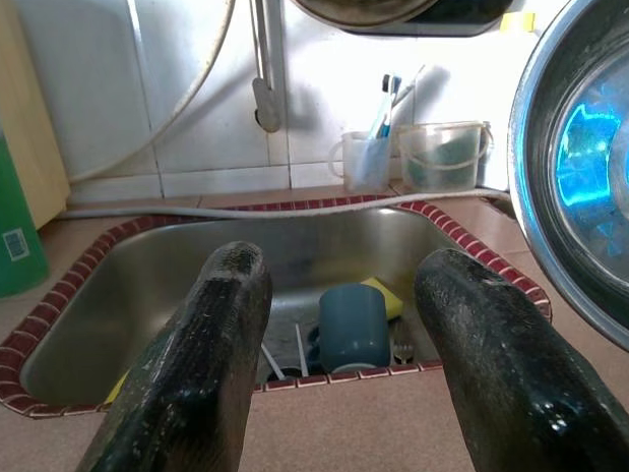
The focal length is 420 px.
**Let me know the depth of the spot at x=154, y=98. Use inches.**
roughly 21.7 in

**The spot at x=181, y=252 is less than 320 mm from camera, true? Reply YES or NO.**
NO

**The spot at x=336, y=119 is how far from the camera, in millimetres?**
roughly 603 mm

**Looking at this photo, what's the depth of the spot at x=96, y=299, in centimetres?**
roughly 41.6 cm

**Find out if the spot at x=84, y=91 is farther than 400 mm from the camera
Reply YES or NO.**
YES

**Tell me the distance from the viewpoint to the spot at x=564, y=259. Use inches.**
roughly 5.7 in

